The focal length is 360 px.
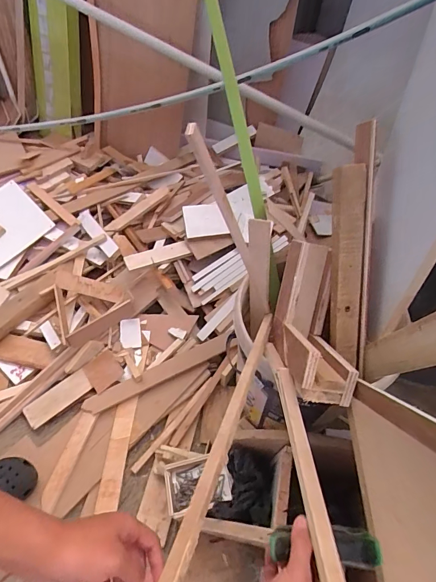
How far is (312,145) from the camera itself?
53.65 inches

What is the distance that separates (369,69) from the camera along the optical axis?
1.292 meters

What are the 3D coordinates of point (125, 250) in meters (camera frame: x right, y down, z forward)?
(-0.285, -0.125, 1.109)

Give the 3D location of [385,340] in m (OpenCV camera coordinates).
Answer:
(0.243, 0.072, 0.523)

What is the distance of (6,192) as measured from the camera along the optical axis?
4.039 ft

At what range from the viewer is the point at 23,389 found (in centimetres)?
91.6

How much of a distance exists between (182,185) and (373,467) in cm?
109.8

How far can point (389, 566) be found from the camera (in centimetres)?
42.6

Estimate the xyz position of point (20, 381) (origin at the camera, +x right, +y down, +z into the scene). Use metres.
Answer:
(-0.511, 0.233, 0.930)

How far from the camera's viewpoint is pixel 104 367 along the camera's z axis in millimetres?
924

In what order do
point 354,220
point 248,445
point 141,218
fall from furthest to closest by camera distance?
point 141,218, point 248,445, point 354,220

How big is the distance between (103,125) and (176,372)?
3.829ft

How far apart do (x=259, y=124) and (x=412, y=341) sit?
1192 mm

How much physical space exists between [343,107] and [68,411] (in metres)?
1.403

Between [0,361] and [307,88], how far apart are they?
4.717 ft

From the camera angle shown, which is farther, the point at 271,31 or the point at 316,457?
the point at 271,31

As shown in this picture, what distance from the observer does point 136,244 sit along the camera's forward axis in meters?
1.105

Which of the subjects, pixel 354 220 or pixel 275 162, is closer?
pixel 354 220

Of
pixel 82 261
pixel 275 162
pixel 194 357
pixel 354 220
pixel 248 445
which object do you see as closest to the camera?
pixel 354 220

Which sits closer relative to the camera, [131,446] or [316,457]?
[316,457]

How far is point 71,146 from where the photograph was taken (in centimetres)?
142.2

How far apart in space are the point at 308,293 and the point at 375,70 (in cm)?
107.6

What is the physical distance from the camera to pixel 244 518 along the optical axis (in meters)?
0.588
